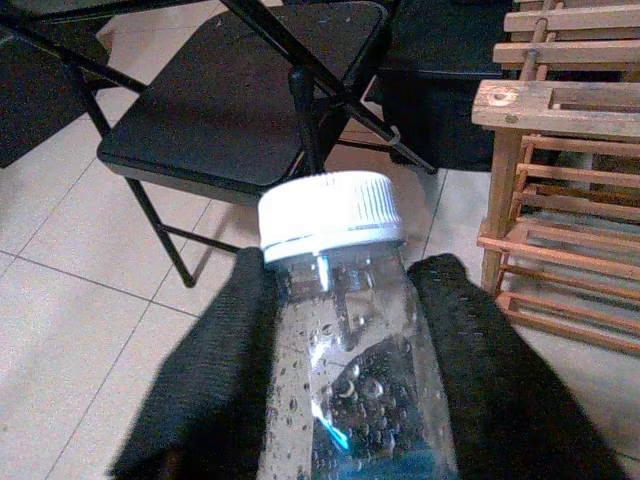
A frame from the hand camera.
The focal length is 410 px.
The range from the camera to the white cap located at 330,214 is 7.5 centimetres.
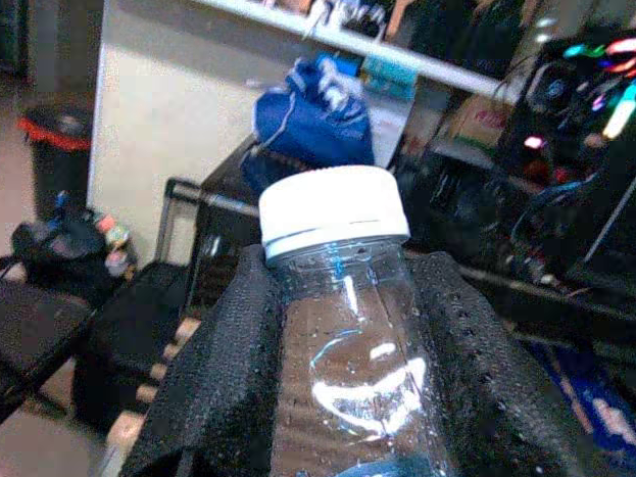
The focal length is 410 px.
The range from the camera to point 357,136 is 98.3 centimetres.
